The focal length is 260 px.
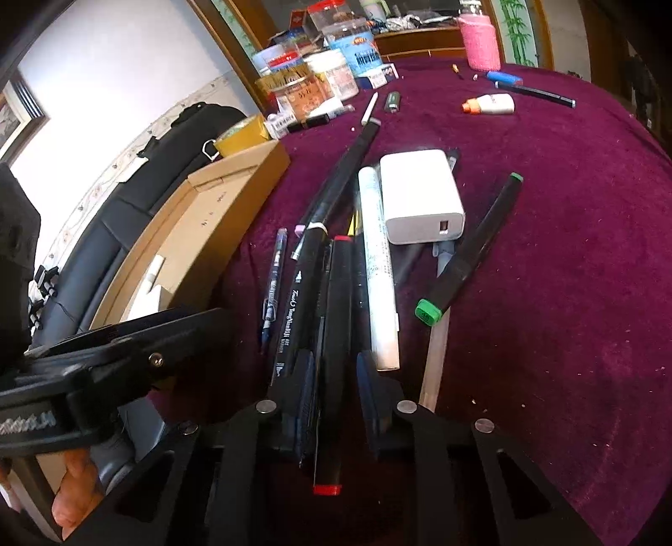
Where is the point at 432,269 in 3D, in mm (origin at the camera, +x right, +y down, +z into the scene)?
(62, -12, 151)

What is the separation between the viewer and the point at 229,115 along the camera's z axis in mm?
1213

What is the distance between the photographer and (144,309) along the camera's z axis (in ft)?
0.65

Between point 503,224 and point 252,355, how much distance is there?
0.19 metres

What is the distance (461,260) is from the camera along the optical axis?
123mm

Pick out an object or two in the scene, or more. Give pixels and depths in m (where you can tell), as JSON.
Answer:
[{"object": "black red-capped marker", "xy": [336, 336], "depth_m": 0.125}, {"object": "green-capped marker", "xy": [470, 252], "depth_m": 0.125}, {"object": "white USB charger", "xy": [420, 195], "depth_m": 0.134}, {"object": "white pen", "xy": [378, 269], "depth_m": 0.142}, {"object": "blue patterned pen", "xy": [273, 281], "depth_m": 0.186}, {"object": "purple tablecloth", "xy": [567, 252]}]

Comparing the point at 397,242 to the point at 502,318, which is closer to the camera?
the point at 502,318

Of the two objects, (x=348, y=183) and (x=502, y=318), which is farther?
(x=348, y=183)

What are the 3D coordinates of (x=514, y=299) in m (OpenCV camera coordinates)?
(0.103, 0.006, 0.120)

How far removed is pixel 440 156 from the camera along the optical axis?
0.462 feet

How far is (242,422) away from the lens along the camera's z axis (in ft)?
0.22

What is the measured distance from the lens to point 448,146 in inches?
8.35

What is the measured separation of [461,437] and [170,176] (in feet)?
4.63

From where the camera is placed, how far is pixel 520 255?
130 millimetres

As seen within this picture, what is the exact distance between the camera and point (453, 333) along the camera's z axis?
0.412 feet

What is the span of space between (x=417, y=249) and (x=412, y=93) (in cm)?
36.1

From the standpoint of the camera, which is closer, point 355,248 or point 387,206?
point 387,206

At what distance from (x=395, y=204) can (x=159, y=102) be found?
174.7 centimetres
